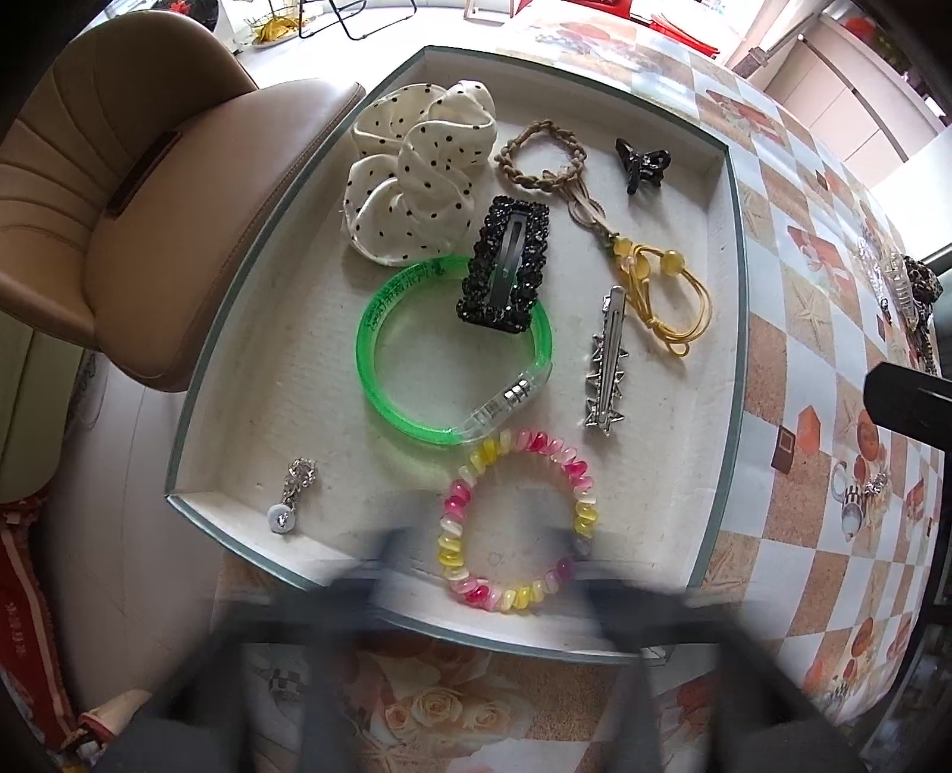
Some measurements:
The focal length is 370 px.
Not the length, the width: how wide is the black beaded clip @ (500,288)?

28 millimetres or so.

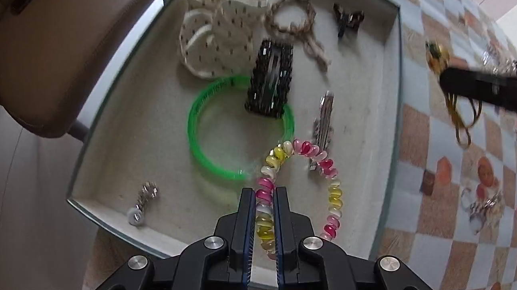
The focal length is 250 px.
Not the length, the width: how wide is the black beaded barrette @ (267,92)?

29 millimetres or so.

